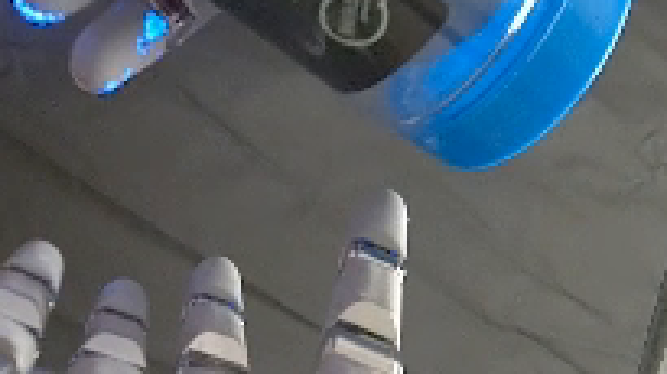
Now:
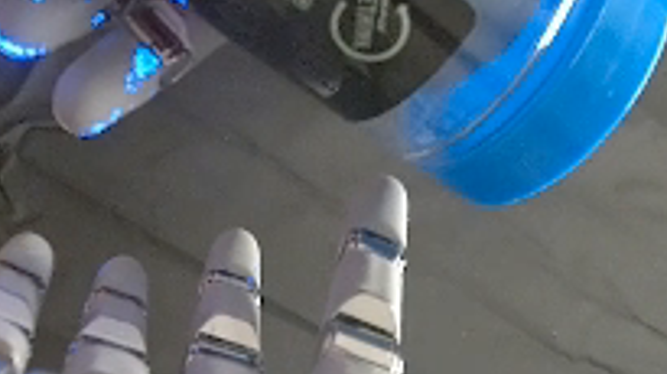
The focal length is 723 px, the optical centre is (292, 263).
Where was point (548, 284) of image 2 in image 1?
[486, 255]
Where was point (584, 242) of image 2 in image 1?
[522, 216]
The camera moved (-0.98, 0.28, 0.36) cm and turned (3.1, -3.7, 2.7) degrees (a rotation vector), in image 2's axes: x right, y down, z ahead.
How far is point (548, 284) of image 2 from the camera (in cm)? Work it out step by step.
In image 1: (486, 255)
Lens distortion: small
Corrected for the turn = (486, 255) rotated by (-3.1, 3.7, -2.7) degrees = (537, 284)
Shift in x = 537 - 548 = -11 px
Pixels from centre = 537 - 292 = 245 px
Depth = (focal length * move right - pixels from centre * move ahead) / shift = (723 * (-0.98) - 245 * 0.36) / (-11) = (-708.54 - 88.2) / (-11) = -796.74 / (-11) = 72.4 cm
